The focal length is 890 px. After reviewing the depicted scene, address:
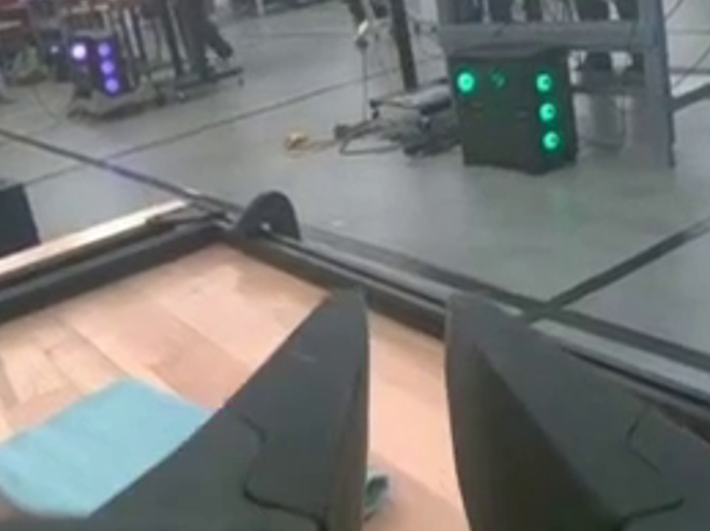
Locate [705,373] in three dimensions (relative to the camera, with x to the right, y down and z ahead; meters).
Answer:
(0.793, 0.242, 2.055)

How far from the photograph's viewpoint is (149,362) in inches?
23.80

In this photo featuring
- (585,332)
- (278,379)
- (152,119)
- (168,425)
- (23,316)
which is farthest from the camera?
(152,119)

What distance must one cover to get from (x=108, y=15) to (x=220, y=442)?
214.50 inches

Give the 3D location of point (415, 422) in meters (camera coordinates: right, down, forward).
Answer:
(0.031, 0.081, 0.473)

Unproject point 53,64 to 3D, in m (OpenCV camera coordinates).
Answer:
(-1.783, -1.191, 5.104)

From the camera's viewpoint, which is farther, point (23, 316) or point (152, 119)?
point (152, 119)

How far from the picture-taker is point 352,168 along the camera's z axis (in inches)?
164.50

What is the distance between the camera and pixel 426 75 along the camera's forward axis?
4784 millimetres

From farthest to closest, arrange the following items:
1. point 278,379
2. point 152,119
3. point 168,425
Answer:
point 152,119 > point 168,425 > point 278,379

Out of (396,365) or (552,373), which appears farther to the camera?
(396,365)

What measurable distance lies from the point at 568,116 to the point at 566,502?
11.896ft

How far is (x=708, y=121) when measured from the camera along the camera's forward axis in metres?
3.790

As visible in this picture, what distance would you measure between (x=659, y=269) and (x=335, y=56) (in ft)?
9.879

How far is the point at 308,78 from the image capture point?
5159 millimetres

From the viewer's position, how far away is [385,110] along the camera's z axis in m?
4.548

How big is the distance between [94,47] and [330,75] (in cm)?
140.3

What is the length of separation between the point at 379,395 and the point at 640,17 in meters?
3.120

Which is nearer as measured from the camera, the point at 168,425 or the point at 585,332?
the point at 168,425

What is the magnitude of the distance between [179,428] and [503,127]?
3.262 meters

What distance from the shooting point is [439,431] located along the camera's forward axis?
463 millimetres

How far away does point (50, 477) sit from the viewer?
0.469m

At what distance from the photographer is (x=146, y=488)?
6.3 centimetres
